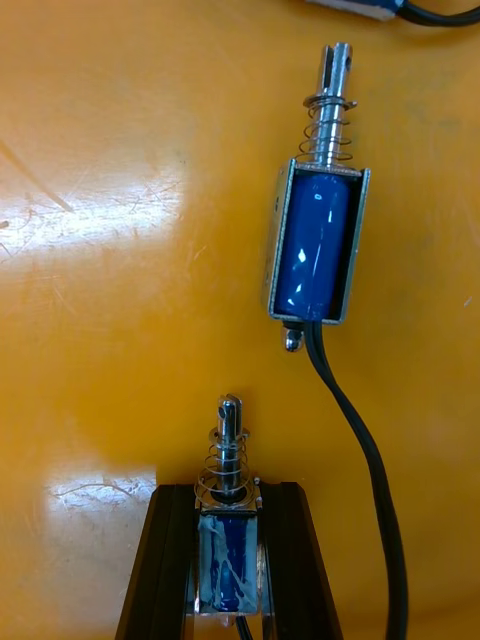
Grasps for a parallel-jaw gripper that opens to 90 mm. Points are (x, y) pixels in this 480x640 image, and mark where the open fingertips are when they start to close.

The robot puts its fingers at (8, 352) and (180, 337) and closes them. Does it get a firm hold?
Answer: No

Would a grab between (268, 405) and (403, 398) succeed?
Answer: Yes

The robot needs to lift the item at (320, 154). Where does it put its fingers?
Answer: [[216, 300], [394, 281]]

